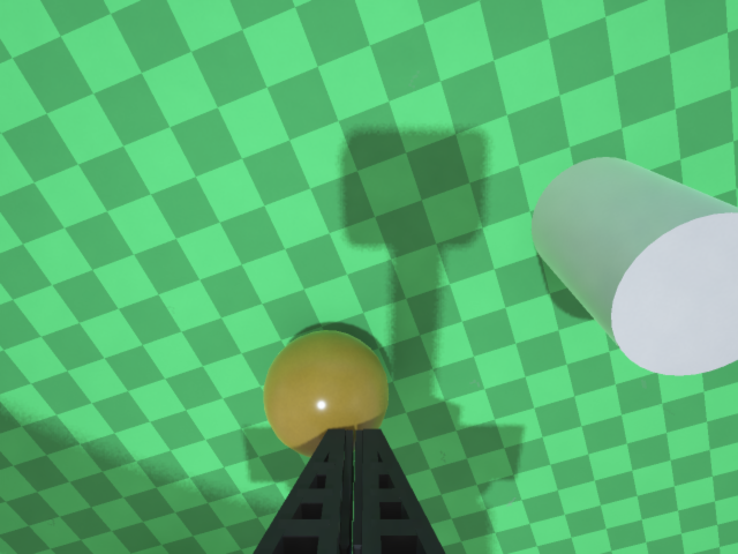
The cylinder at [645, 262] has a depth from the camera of 89 millimetres.
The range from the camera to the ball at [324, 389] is 121 millimetres.
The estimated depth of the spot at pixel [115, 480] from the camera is 174 millimetres.
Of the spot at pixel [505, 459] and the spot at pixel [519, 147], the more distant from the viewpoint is the spot at pixel [505, 459].
